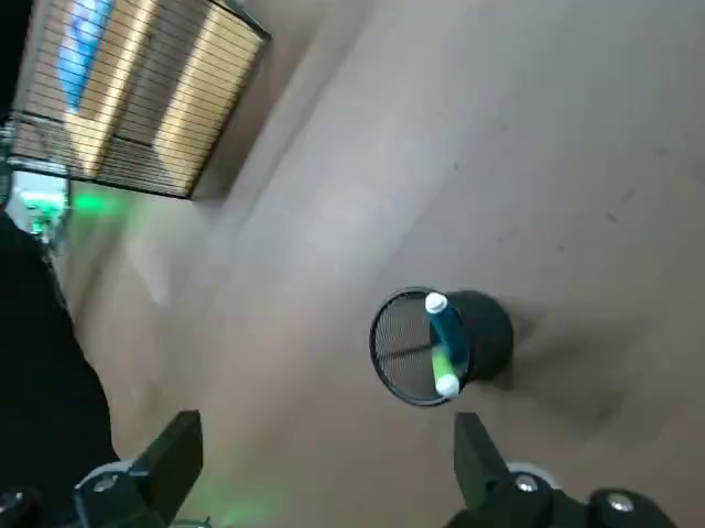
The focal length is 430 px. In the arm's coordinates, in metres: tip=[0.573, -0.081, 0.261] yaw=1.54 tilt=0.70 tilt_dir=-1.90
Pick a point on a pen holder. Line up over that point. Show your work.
Pen holder: pixel (485, 336)
Where the gripper would land: (539, 345)
Error right in the image ≈ -0.025 m
Error up in the image ≈ 0.011 m
Image right, in the arm's axes = (cos(yaw), sin(yaw)) = (cos(1.54), sin(1.54)) = (0.031, 1.000)
Image up, in the arm's axes = (-sin(yaw), cos(yaw)) = (-1.000, 0.031)
Move = error right × image right + error up × image up = -0.025 × (0.031, 1.000) + 0.011 × (-1.000, 0.031) = (-0.012, -0.025) m
New position = tip + move = (0.573, -0.081) + (-0.012, -0.025) = (0.561, -0.106) m
Distance to move = √((-0.012)² + (-0.025)²) = 0.028 m
Lined up before the move (within 0.02 m)? 0.028 ≥ 0.02, so no
